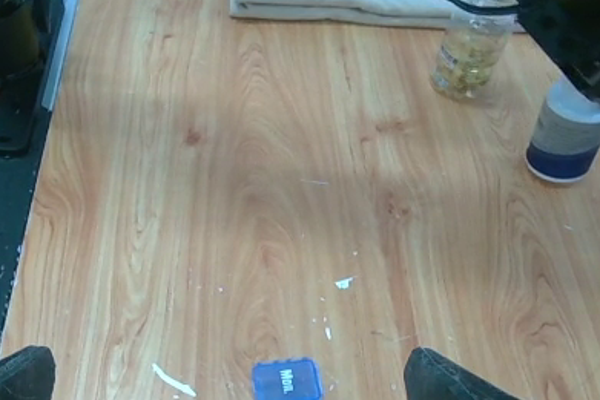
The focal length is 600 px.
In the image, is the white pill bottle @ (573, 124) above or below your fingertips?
In the image, the white pill bottle @ (573, 124) is above the fingertips.
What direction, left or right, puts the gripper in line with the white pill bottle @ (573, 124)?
I'd say right.
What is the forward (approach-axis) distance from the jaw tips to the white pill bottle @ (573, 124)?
Looks like 28.9 centimeters.
